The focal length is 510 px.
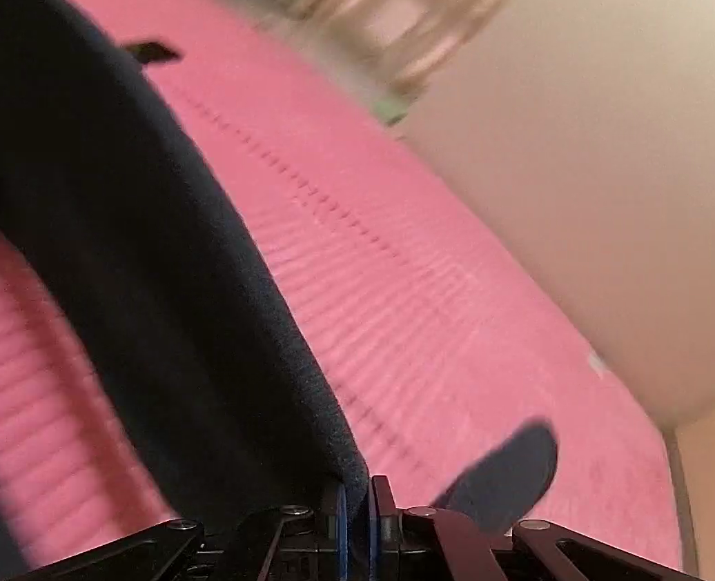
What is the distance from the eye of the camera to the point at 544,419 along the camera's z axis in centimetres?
72.2

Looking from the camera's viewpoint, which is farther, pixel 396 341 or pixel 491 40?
pixel 491 40

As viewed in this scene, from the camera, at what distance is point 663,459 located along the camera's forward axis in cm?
102.6

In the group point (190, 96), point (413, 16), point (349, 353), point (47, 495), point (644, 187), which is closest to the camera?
point (47, 495)

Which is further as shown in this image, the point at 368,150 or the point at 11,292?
the point at 368,150

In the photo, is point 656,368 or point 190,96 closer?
point 190,96

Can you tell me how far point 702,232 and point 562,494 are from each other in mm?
821

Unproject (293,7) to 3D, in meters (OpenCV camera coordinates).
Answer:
(-0.253, -1.160, 1.880)

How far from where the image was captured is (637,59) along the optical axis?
3.415ft

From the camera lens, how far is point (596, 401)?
3.112ft

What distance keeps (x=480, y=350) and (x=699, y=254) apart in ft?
2.407

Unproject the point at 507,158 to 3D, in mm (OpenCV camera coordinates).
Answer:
(373, -339, 1240)

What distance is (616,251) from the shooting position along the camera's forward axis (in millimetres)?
1155

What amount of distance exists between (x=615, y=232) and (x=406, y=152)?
58.0 centimetres

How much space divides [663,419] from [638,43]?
95.8cm

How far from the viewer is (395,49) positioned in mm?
1857

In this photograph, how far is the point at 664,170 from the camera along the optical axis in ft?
3.486

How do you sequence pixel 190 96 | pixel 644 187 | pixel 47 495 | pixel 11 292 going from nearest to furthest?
pixel 47 495, pixel 11 292, pixel 190 96, pixel 644 187

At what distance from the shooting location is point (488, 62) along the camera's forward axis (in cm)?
121.5

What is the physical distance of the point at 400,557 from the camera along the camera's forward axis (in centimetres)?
8.9

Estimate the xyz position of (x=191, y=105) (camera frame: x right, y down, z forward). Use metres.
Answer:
(-0.252, -0.291, 0.738)

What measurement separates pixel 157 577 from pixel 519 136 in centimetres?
130.2

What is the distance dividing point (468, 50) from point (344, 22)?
0.887m
